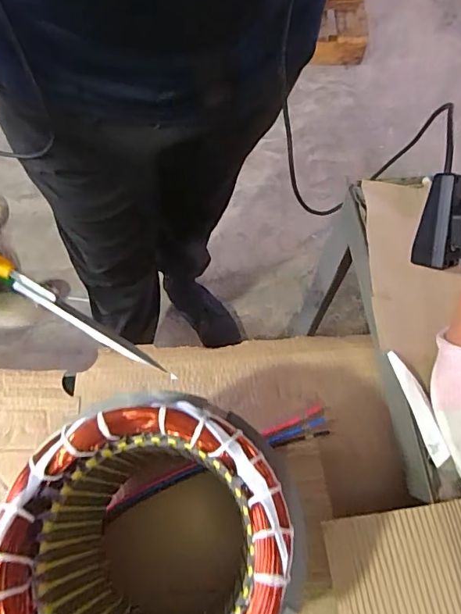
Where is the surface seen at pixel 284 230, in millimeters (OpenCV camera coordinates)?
(163, -231, 1389)

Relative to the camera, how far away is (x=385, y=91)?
168.6 cm

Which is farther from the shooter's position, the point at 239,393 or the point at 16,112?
the point at 16,112

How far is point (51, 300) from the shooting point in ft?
0.78

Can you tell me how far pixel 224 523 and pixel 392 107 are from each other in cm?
166.7

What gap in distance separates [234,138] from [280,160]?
0.94m

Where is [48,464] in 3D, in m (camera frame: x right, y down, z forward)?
(-0.086, 0.075, 0.218)

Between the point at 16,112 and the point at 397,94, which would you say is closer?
the point at 16,112

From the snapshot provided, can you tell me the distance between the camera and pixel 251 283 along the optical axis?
133.3 cm

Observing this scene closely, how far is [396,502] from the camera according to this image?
1.165 feet

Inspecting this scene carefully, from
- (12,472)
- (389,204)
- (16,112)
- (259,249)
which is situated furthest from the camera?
(259,249)

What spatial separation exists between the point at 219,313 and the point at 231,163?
591 millimetres

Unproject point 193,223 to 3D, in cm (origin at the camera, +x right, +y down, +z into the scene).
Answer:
(-6.3, -14.1, 77.6)

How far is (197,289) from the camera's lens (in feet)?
3.99

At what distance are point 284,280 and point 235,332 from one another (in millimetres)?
232

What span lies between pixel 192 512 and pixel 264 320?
932 millimetres

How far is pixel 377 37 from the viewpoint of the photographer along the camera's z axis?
5.818 ft

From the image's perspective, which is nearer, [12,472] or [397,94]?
[12,472]

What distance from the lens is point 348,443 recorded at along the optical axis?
1.255ft

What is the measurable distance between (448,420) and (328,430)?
9.8 centimetres

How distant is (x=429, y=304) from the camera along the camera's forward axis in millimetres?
383

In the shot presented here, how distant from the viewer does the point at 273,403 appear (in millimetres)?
399

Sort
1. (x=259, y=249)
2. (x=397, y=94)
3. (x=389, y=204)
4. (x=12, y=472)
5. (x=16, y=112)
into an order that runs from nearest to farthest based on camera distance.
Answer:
(x=12, y=472) → (x=389, y=204) → (x=16, y=112) → (x=259, y=249) → (x=397, y=94)
